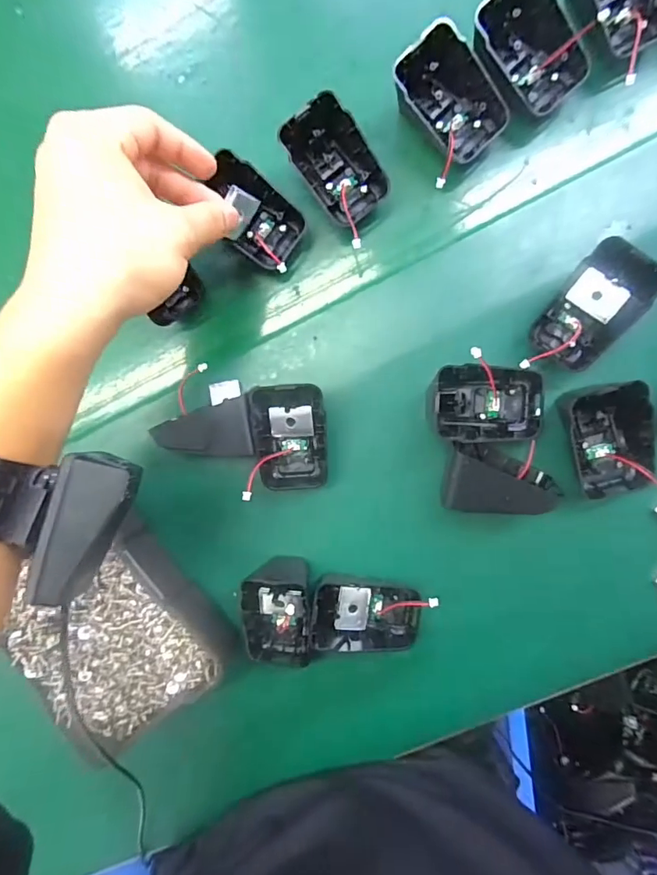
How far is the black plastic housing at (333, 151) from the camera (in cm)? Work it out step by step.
Edge pixels: (302, 110), (372, 213)
Actual span ≈ 7.9 cm
Span in the image = √((372 − 302)² + (213 − 110)²) = 125 px
Focal length ≈ 480 px
Distance from the camera = focal length × actual span ÷ span in the image = 480 × 7.9 ÷ 125 = 30.3 cm
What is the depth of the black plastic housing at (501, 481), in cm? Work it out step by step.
Edge pixels: (442, 490), (561, 493)
Actual span ≈ 7.3 cm
Span in the image = √((561 − 442)² + (493 − 490)²) = 119 px
Distance from the camera = focal length × actual span ÷ span in the image = 480 × 7.3 ÷ 119 = 29.4 cm
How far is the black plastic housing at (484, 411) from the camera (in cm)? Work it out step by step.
Edge pixels: (427, 403), (543, 403)
Actual span ≈ 7.0 cm
Span in the image = 543 − 427 = 116 px
Distance from the camera = focal length × actual span ÷ span in the image = 480 × 7.0 ÷ 116 = 29.0 cm
